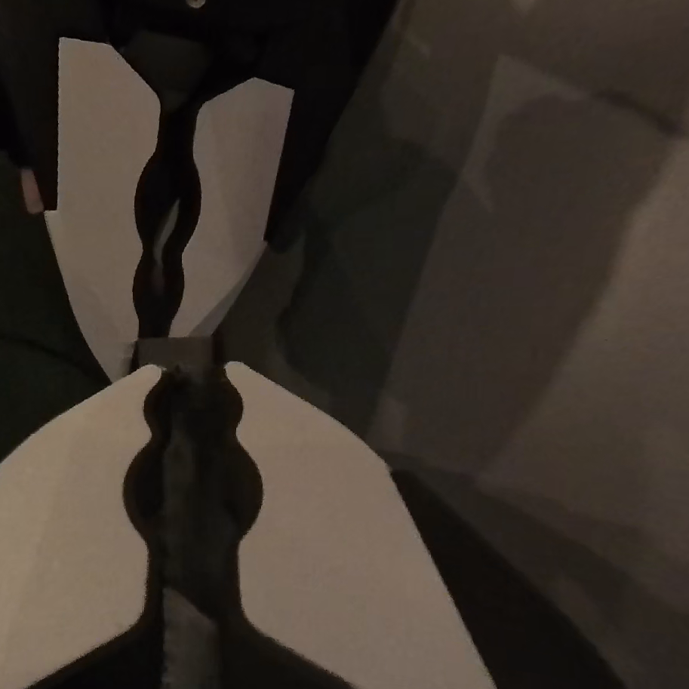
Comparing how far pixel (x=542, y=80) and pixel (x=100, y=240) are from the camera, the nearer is pixel (x=100, y=240).
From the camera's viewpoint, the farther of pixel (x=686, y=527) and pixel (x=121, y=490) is pixel (x=686, y=527).
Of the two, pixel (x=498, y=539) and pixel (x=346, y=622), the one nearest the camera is pixel (x=346, y=622).
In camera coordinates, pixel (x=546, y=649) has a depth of 73 mm.
